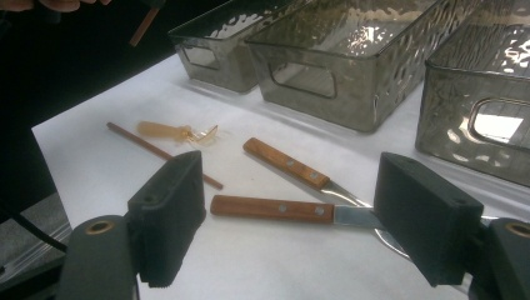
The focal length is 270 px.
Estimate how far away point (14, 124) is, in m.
1.010
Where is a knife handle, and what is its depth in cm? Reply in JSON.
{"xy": [229, 205], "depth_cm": 21.6}
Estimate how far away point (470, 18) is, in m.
0.206
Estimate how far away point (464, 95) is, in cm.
16.7
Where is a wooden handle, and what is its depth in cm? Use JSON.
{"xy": [306, 174], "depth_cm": 22.0}
